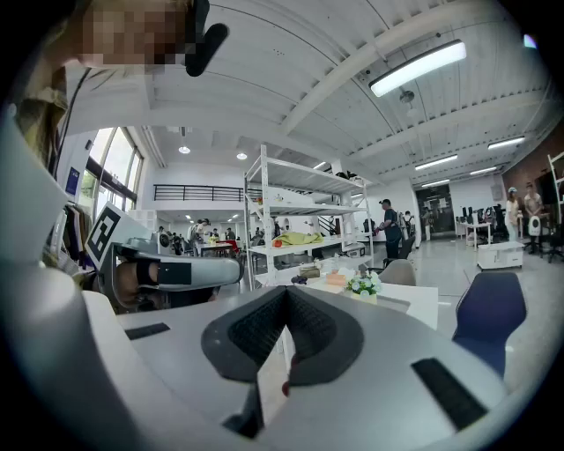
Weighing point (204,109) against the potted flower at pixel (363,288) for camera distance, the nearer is the potted flower at pixel (363,288).
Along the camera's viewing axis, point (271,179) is 1.67 m out.
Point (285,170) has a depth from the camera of 1.42 m.
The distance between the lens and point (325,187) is 2.16 m.
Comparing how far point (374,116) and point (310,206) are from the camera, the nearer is point (310,206).
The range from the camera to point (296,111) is 1.59 m.
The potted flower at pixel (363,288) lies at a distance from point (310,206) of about 1.01 m.
